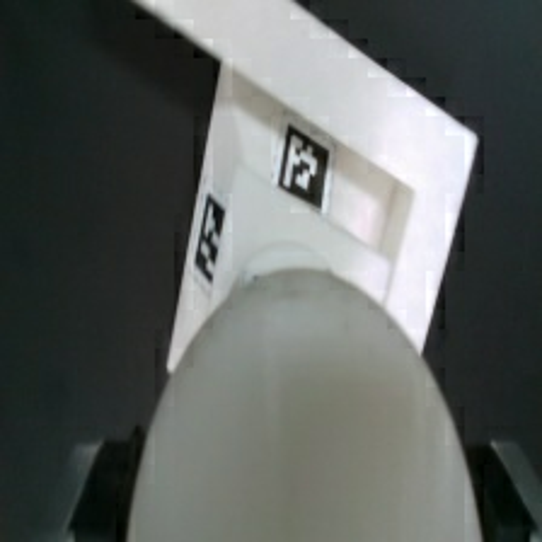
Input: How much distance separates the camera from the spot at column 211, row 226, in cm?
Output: around 17.6 cm
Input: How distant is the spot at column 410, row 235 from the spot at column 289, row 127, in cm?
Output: around 6.0 cm
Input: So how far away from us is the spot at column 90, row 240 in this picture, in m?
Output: around 0.187 m
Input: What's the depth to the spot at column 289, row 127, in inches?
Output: around 6.8 in
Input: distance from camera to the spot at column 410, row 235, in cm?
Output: around 16.6 cm
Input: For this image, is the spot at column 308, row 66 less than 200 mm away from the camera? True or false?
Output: true
